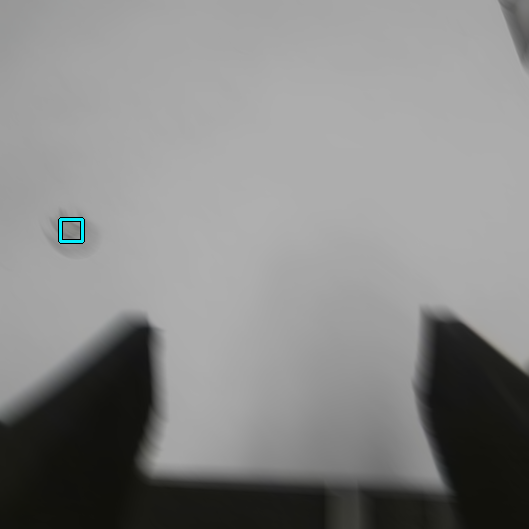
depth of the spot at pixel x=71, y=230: 419 mm
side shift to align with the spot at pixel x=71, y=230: 167 mm to the left
